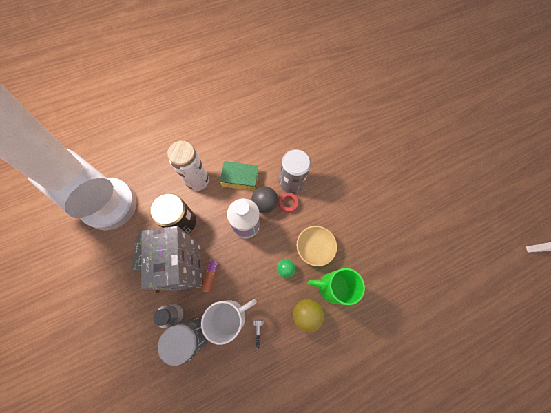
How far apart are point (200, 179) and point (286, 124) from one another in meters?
0.299

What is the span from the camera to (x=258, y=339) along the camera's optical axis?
1.932 feet

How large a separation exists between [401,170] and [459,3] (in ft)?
2.400

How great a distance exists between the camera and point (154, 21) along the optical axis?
883 millimetres

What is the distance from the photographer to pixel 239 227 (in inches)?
22.70

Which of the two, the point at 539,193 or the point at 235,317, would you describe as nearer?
the point at 235,317

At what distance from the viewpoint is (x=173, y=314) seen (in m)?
0.546

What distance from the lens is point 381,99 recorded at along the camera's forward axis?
82.3cm

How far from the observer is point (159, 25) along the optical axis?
0.879m

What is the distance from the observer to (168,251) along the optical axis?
18.77 inches

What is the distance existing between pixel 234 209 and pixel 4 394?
60.1 cm

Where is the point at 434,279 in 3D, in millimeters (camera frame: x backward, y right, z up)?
(-660, 388, -179)

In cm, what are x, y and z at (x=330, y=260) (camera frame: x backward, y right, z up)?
(-63.4, 12.8, -12.6)

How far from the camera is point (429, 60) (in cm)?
88.0

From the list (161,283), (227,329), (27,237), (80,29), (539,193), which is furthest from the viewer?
(80,29)

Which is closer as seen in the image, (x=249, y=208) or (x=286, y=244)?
(x=249, y=208)

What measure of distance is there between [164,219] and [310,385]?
470mm
